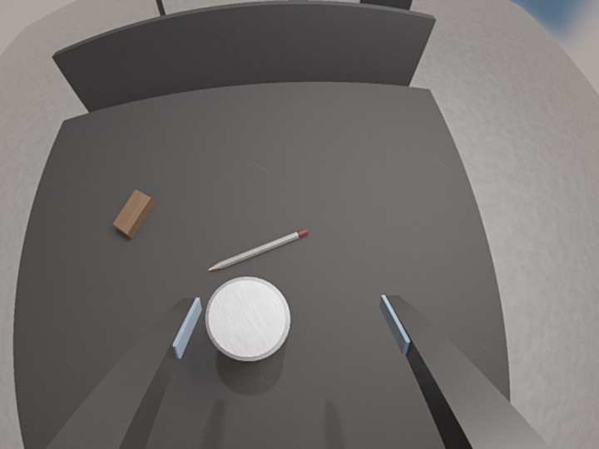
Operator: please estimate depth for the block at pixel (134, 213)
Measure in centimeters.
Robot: 35.6cm.
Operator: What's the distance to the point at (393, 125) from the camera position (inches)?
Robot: About 17.9in from the camera.
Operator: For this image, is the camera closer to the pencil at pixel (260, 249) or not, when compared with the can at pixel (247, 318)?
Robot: Nope
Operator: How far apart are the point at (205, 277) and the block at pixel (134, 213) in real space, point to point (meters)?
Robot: Around 0.142m.
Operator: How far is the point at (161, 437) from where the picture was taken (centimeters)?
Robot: Roughly 26.2cm.
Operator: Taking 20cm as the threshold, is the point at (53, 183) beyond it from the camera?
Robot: Yep
